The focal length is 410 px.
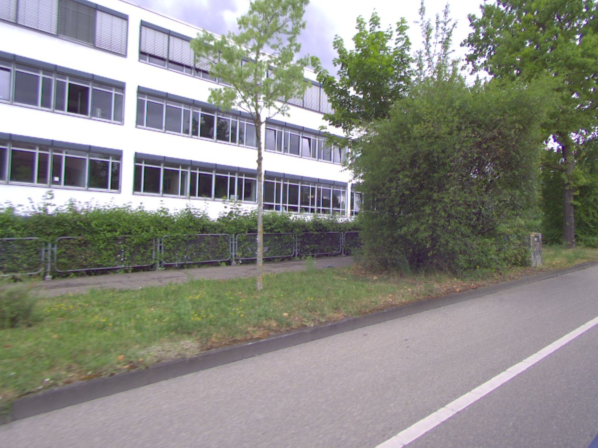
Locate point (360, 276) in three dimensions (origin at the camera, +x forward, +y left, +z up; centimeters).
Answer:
(913, -137, -112)

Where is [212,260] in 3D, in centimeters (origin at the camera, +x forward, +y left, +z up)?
(1231, 260, -107)

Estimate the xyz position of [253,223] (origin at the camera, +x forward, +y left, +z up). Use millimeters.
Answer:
(13227, 1494, 25)

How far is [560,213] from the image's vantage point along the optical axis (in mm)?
19780

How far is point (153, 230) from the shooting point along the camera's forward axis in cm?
1093

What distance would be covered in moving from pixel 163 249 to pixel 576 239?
660 inches

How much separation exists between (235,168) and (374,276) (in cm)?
1912

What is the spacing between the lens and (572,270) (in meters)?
11.6

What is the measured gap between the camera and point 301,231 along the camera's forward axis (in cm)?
1442

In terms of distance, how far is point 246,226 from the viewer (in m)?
12.9

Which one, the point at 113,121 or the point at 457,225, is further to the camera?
the point at 113,121

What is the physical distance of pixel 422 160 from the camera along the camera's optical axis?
8.57m

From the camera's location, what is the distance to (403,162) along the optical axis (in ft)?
28.0

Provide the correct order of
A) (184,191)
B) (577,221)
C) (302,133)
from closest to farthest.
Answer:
1. (577,221)
2. (184,191)
3. (302,133)

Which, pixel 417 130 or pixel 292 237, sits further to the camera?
pixel 292 237

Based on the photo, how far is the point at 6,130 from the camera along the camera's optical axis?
19.0 metres

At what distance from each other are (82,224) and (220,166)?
1667 centimetres

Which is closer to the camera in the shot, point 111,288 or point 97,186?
point 111,288

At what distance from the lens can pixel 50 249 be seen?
30.7 ft

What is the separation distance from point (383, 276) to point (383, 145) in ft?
9.13

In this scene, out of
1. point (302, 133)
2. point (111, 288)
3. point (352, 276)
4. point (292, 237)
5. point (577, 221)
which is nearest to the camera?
point (111, 288)

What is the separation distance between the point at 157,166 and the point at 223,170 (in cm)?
530

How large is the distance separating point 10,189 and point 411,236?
19000 mm
